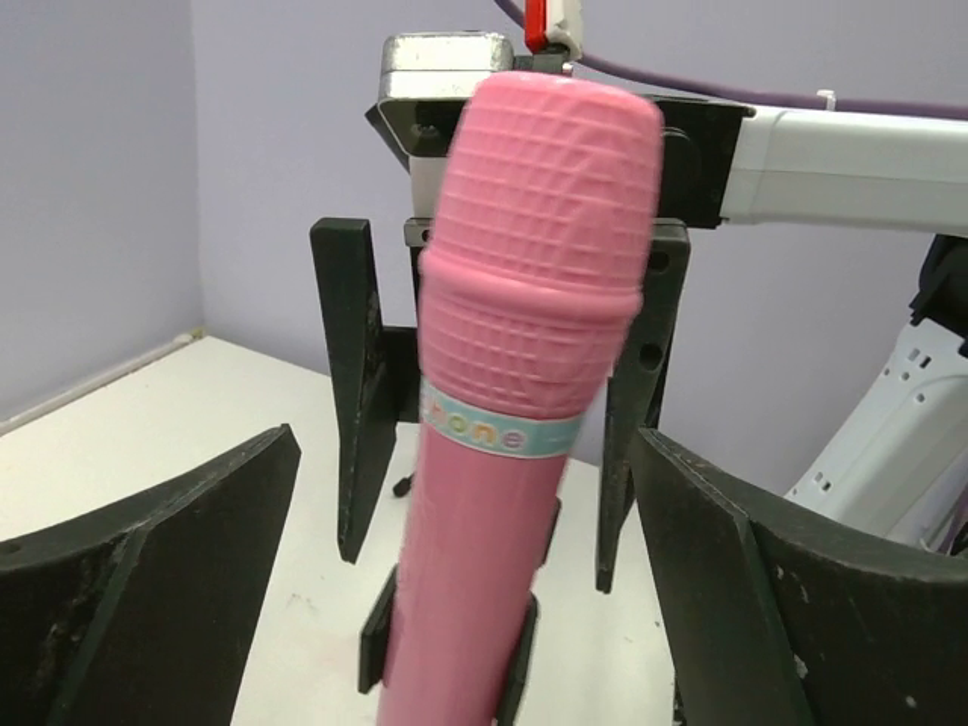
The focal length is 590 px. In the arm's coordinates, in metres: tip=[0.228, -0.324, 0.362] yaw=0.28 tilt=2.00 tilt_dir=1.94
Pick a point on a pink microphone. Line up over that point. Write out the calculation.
Pink microphone: at (533, 263)
Going straight down, the gripper lands: below the image
Offset right in the image ≈ 0.005 m
Offset up in the image ≈ -0.021 m (as if seen from straight overhead; perspective puts the point's pixel above the landing spot)
Image right, in the arm's axes = (cos(yaw), sin(yaw)) = (cos(0.28), sin(0.28)) = (0.961, 0.276)
Image up, in the arm's axes = (-sin(yaw), cos(yaw)) = (-0.276, 0.961)
Move = offset right × image right + offset up × image up = 0.005 × (0.961, 0.276) + (-0.021) × (-0.276, 0.961) = (0.011, -0.019) m
Goal = tip + move = (0.228, -0.324) + (0.011, -0.019) = (0.239, -0.343) m
Distance to move = √(0.011² + (-0.019)²) = 0.022 m
Lined up before the move (within 0.02 m)? 0.022 ≥ 0.02, so no
